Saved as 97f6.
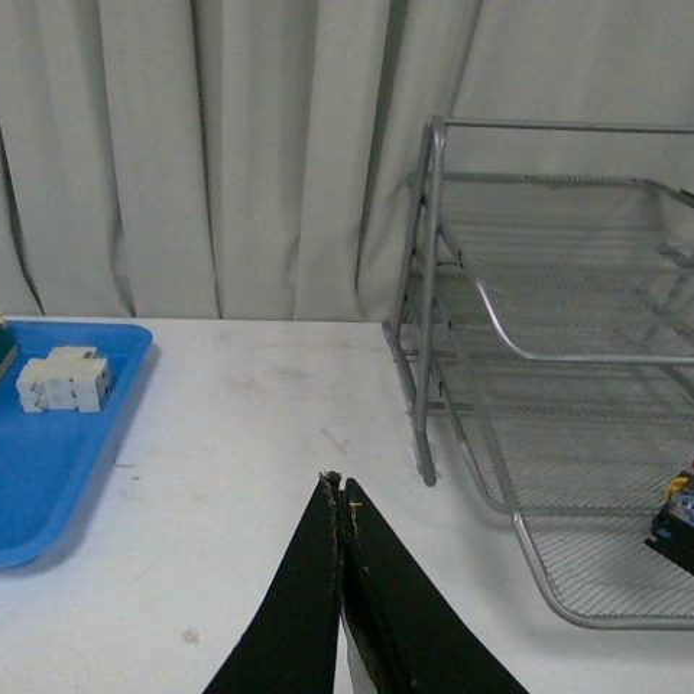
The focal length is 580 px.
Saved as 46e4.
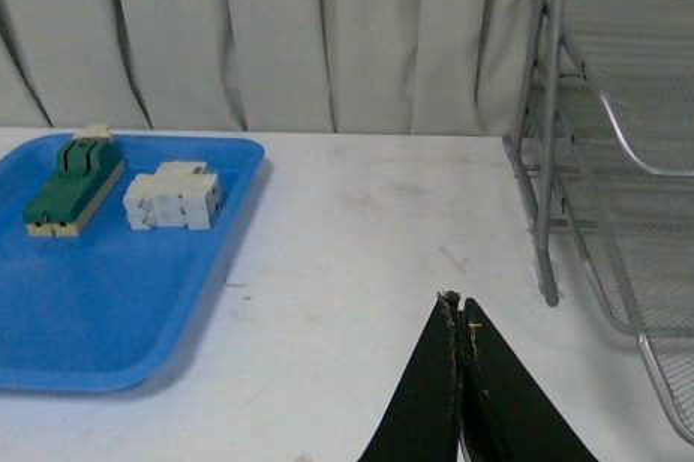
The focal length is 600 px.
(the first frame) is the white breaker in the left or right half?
left
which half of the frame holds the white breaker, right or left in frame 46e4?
left
